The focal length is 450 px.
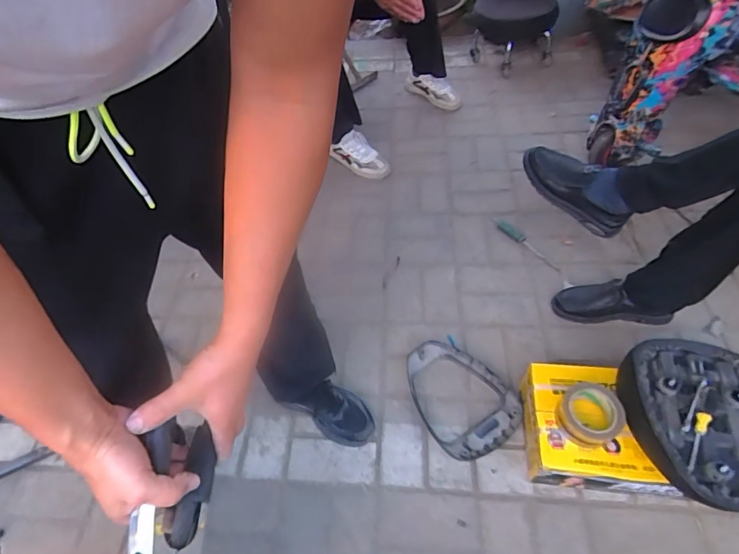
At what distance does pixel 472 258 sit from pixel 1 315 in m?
1.085

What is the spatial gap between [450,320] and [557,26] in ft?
4.415

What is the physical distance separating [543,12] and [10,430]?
218.7cm

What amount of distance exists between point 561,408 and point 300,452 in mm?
528

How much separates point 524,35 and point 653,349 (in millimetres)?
1474

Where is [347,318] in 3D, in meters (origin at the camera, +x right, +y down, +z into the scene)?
(-0.059, 0.108, 1.168)

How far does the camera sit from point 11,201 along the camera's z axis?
419mm

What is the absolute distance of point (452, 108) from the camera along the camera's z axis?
1665mm

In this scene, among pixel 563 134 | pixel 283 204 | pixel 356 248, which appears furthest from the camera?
pixel 563 134

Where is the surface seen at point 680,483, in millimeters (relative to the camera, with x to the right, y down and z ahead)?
(482, 320, 718)

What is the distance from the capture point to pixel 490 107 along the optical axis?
1.674 m

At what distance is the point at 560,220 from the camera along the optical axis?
132.1 centimetres

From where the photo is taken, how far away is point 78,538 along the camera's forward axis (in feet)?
2.866

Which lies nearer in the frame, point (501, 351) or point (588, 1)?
point (501, 351)

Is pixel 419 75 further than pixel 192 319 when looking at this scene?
Yes

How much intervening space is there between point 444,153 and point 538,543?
1140mm

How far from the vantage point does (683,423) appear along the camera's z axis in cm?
76.4

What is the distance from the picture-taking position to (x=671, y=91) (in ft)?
3.893

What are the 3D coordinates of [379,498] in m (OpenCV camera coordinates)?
(0.020, 0.434, 0.891)

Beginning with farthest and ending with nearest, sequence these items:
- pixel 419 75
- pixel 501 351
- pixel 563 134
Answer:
pixel 419 75 > pixel 563 134 > pixel 501 351

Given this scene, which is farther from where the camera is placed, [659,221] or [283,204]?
[659,221]

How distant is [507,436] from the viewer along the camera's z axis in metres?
0.918

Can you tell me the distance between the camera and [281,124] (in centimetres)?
34.2
